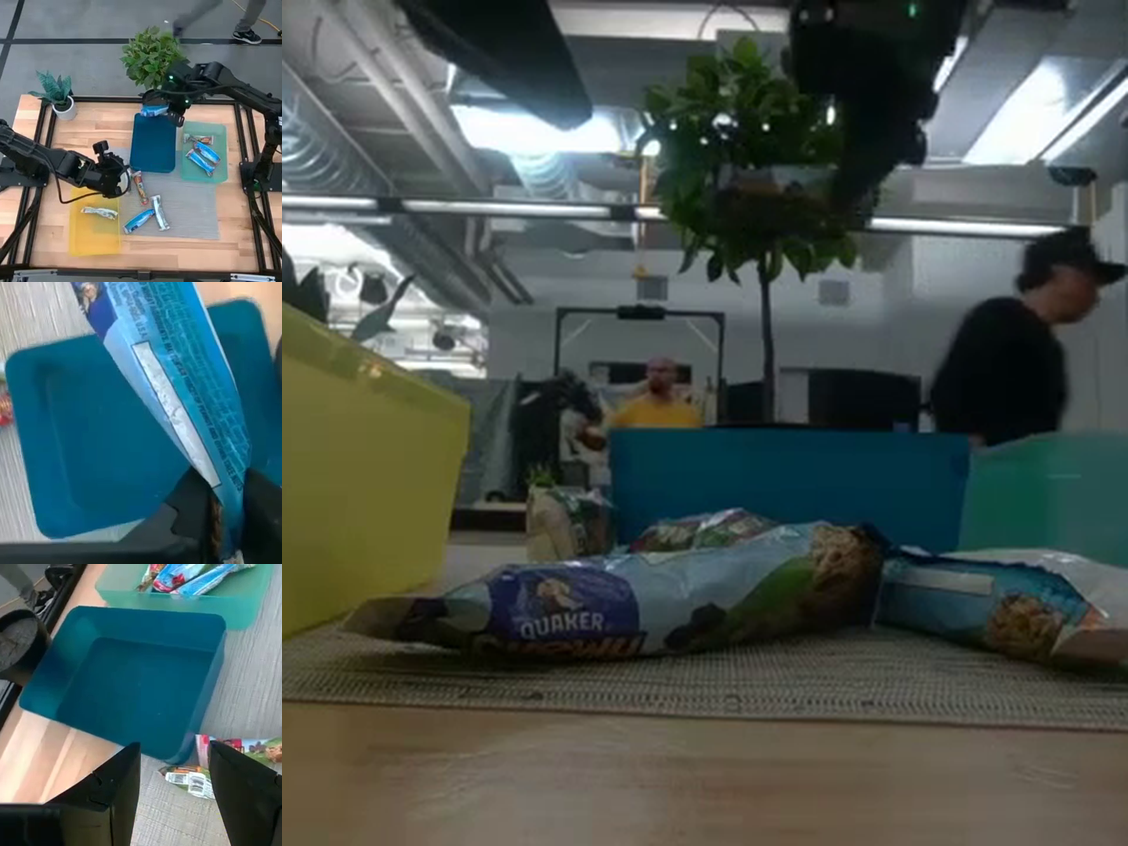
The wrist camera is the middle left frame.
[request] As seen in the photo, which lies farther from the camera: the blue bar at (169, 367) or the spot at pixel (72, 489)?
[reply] spot at pixel (72, 489)
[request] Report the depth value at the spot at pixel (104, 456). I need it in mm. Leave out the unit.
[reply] 370
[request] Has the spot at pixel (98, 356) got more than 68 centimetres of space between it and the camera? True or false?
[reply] false
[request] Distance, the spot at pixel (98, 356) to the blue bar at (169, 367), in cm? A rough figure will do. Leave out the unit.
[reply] 29
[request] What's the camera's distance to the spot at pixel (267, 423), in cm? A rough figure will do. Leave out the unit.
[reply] 32
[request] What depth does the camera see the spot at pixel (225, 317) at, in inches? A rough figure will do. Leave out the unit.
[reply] 12
